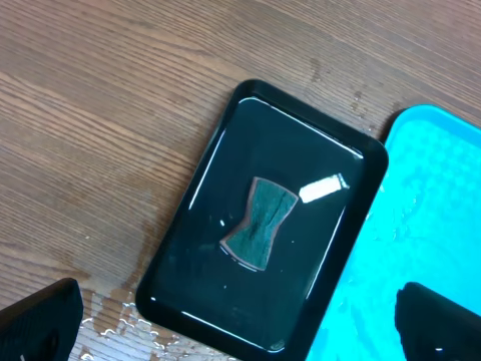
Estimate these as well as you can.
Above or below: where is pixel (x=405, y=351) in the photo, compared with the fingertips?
Below.
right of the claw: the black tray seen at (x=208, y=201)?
Nope.
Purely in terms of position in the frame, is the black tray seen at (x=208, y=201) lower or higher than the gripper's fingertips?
Higher.
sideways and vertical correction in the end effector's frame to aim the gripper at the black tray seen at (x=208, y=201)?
Left by 35 mm / down by 109 mm.
